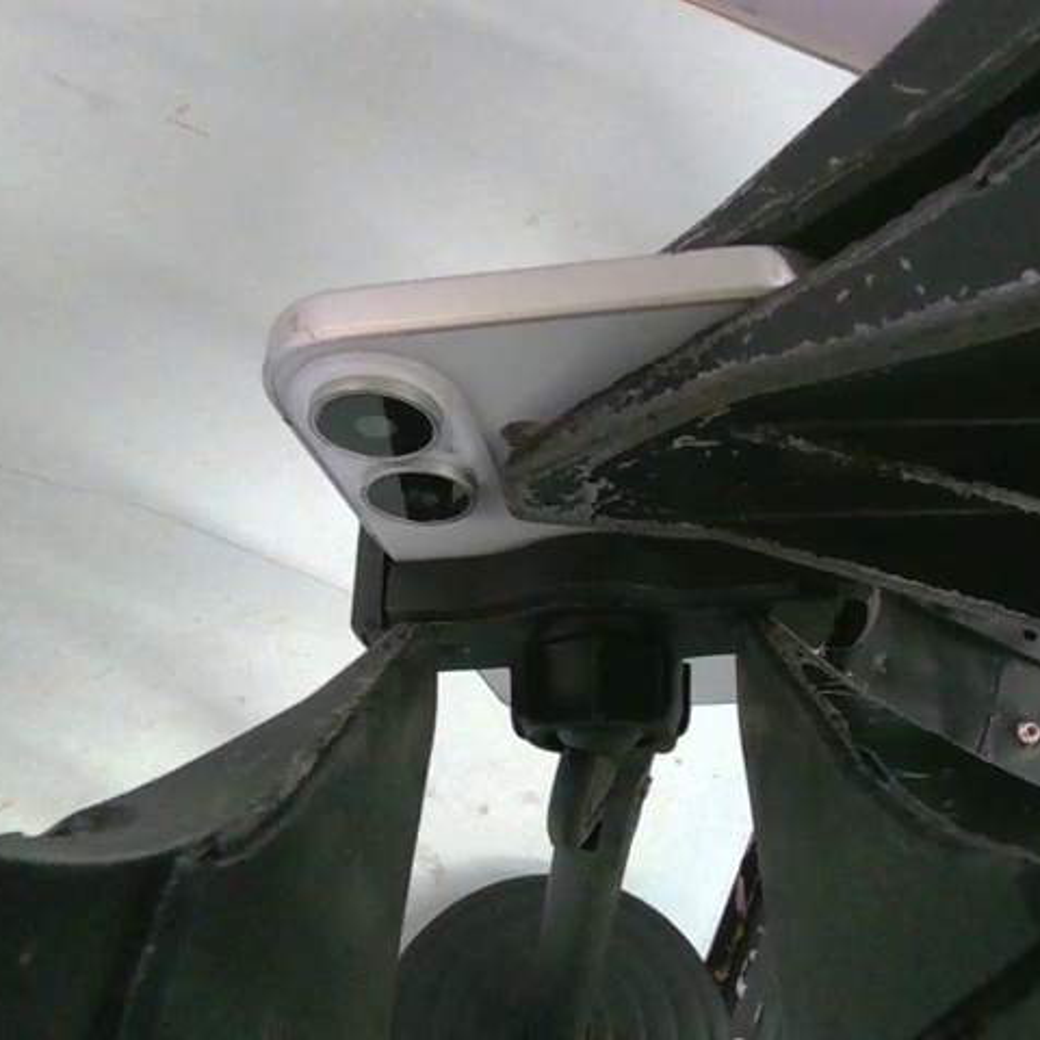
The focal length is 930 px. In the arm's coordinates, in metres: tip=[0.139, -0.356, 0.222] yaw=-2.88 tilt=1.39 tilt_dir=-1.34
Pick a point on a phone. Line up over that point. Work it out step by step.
Phone: pixel (434, 367)
Spot straight below the gripper: (582, 632)
Gap right in the picture: about -0.023 m
Gap up in the picture: about 0.011 m
Picture right, in the arm's axes = (cos(yaw), sin(yaw)) = (cos(-2.88), sin(-2.88)) = (-0.966, -0.259)
Picture up, in the arm's axes = (-sin(yaw), cos(yaw)) = (0.259, -0.966)
Move = gap right * picture right + gap up * picture up = -0.023 * (-0.966, -0.259) + 0.011 * (0.259, -0.966) = (0.025, -0.005) m
Goal = tip + move = (0.139, -0.356) + (0.025, -0.005) = (0.164, -0.361) m
Length of the move = sqrt(0.025^2 + (-0.005)^2) = 0.025 m
Lined up to begin with (within 0.02 m)? 0.025 >= 0.02, so no
